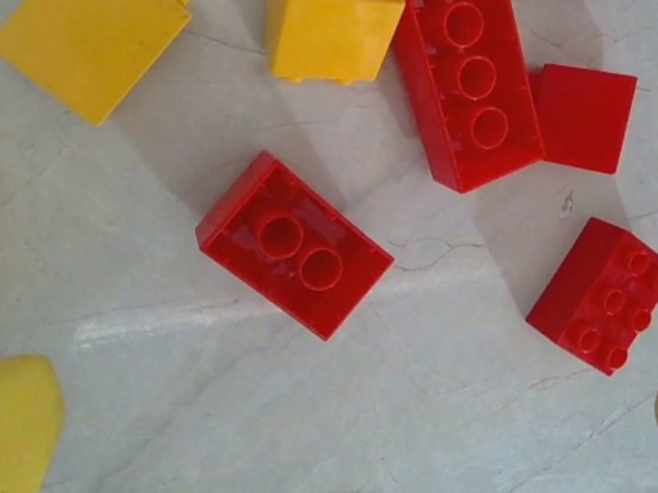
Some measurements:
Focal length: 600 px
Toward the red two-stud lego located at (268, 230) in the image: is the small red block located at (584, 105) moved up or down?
down
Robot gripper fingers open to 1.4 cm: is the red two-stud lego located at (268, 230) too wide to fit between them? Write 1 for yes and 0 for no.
1
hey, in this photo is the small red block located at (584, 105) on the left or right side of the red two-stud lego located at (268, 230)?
right
